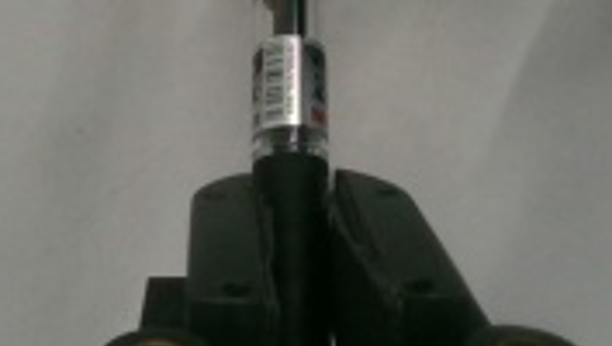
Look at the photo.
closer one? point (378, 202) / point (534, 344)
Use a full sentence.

Weighing point (378, 202) against point (534, 344) for camera distance, the nearer is point (534, 344).

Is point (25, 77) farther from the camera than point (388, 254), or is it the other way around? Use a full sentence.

Of point (25, 77) and point (388, 254), the one sitting further away is point (25, 77).

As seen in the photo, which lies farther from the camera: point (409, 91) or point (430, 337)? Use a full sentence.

Checking point (409, 91) against point (430, 337), the farther from the camera turns out to be point (409, 91).

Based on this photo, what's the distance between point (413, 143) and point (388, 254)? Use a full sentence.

distance from point (413, 143) to point (388, 254) is roughly 0.098 meters

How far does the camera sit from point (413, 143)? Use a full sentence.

Relative to the camera, point (413, 143) sits at a depth of 0.178 meters.

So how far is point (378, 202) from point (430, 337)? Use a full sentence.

The vector from point (378, 202) to point (430, 337) has a length of 0.023 meters.

